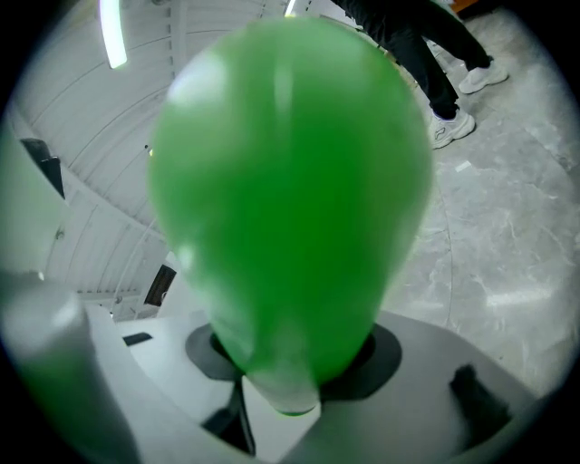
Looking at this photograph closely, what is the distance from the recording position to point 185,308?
0.217 m
